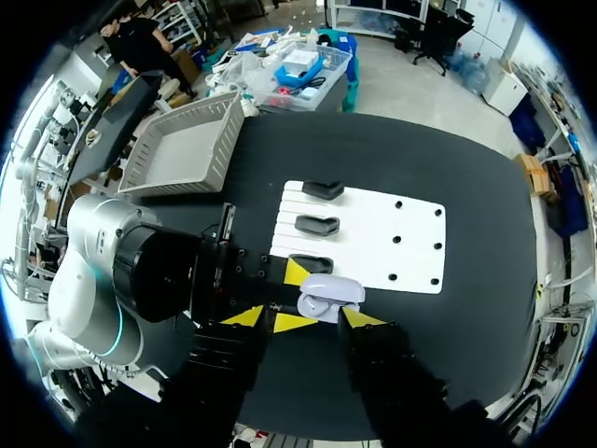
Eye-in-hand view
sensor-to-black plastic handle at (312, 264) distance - 280 millimetres
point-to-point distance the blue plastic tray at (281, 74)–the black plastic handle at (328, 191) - 575 millimetres
